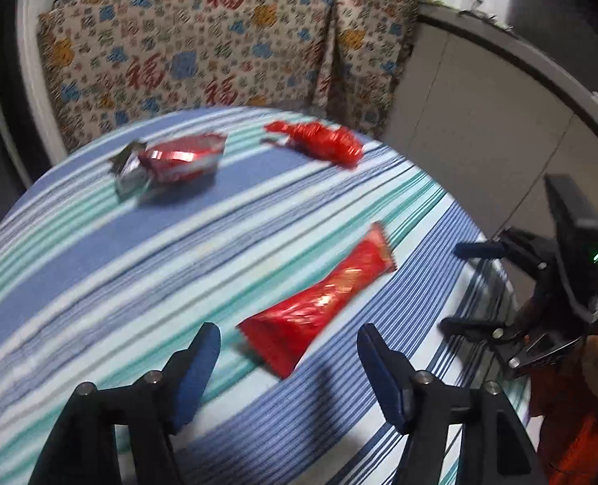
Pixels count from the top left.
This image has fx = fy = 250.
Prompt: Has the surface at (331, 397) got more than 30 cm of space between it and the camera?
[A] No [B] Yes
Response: A

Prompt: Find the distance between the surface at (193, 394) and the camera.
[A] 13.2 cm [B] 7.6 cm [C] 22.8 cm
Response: B

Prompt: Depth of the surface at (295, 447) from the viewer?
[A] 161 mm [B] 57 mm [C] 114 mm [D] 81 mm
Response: C

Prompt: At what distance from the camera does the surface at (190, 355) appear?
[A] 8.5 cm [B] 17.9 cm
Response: A

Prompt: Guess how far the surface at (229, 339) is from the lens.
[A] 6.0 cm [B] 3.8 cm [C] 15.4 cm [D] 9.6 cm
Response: C

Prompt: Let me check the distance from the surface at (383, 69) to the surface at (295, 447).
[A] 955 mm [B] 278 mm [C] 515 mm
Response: A

